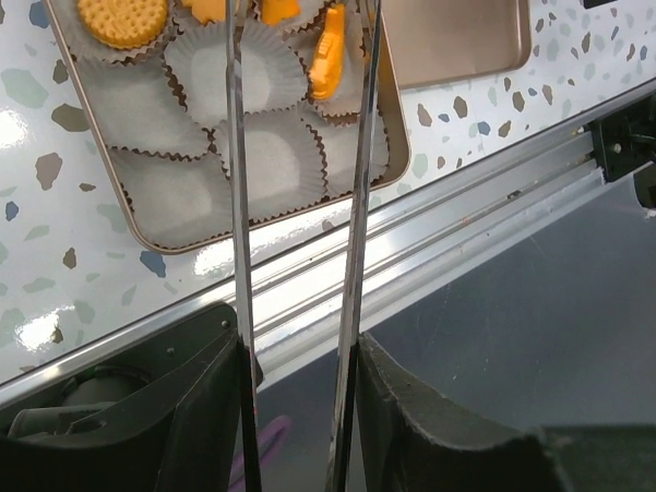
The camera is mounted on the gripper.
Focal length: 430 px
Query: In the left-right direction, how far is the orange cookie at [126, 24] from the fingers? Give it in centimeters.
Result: Left: 10.0 centimeters
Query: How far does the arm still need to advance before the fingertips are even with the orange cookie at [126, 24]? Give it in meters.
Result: 0.178 meters
